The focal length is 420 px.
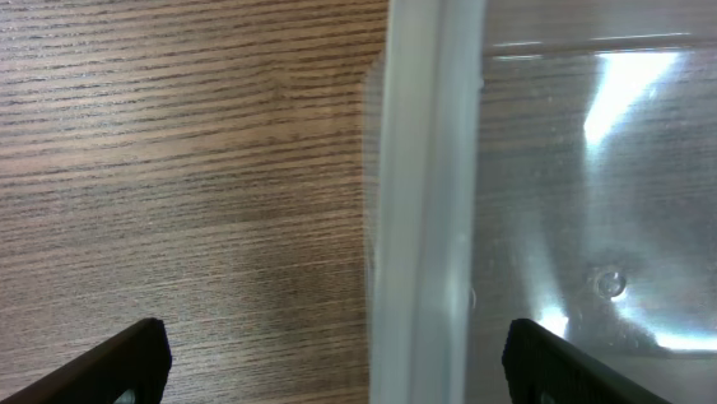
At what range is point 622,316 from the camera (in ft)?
0.515

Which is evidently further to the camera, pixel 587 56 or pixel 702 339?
pixel 702 339

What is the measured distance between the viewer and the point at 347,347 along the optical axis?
0.146 m

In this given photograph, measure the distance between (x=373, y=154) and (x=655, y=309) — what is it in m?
0.122

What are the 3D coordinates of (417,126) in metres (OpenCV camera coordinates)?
(0.018, -0.024, 0.131)

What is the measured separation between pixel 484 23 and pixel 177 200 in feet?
0.359

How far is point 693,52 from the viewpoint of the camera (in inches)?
5.40

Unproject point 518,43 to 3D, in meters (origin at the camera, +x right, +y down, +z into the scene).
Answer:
(0.050, -0.049, 0.129)

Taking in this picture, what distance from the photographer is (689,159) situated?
0.478ft

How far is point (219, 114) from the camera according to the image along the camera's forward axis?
0.123 m

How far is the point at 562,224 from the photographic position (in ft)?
0.477

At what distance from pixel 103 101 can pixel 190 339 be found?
81 millimetres

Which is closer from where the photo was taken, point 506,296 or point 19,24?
point 19,24

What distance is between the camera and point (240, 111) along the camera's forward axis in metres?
0.123

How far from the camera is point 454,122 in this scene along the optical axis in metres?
0.132

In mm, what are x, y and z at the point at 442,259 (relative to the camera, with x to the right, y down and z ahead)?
(28, 19, 143)

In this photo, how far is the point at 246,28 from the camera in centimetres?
11.8

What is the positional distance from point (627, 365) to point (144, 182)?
0.610ft

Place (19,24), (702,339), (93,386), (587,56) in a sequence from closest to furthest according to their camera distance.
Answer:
(93,386) < (19,24) < (587,56) < (702,339)

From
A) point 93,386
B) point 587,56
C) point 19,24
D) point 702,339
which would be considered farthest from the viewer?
point 702,339

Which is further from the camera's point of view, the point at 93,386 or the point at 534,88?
the point at 534,88

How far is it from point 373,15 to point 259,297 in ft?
0.316

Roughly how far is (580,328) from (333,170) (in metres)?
0.109
